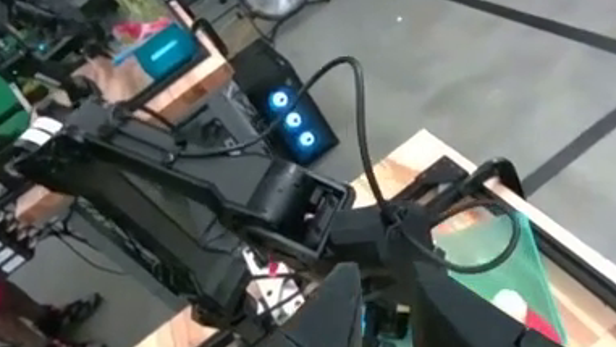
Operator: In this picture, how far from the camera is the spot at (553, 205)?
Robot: 166 cm
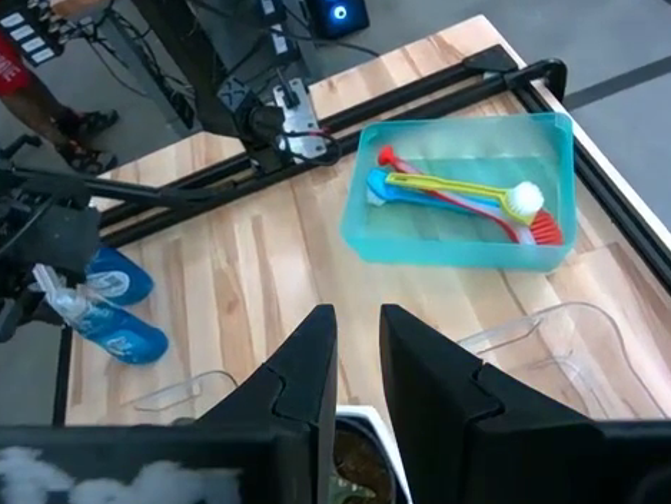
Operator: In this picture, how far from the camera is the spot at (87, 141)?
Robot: 229 cm
